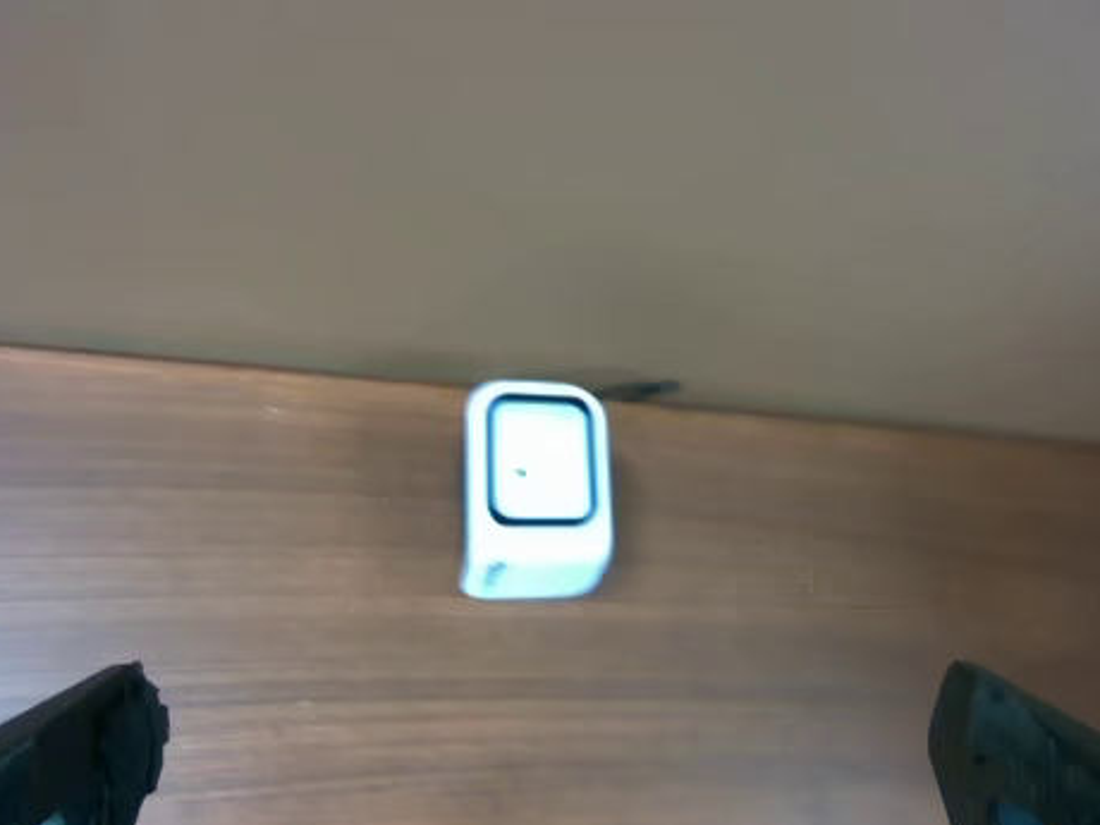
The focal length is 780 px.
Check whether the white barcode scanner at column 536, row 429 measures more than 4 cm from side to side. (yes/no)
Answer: Yes.
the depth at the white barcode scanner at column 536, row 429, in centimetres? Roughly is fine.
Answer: 49
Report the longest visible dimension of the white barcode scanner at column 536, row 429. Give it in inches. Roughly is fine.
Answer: 6
